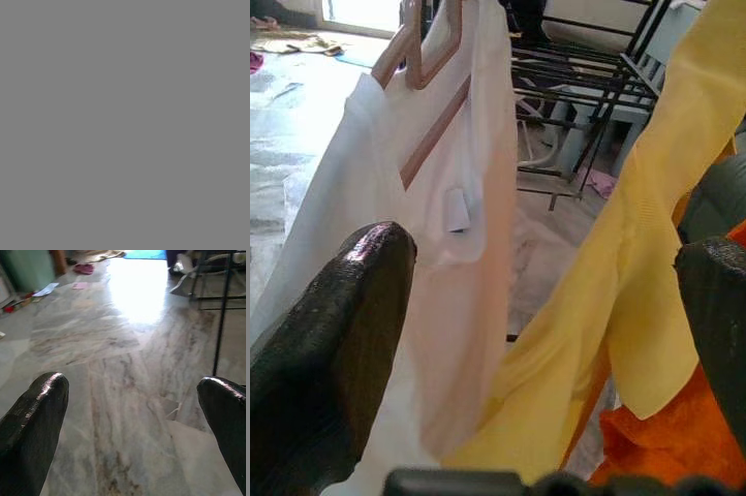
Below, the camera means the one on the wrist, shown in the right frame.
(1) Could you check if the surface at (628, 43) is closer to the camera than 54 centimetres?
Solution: No
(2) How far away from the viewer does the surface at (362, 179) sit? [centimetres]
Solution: 17.7 centimetres
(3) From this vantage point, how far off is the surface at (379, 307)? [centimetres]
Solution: 7.4 centimetres
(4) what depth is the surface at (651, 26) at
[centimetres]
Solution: 95.1 centimetres
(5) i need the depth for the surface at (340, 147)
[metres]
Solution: 0.169 metres
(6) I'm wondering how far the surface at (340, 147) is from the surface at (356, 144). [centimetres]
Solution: 0.6 centimetres
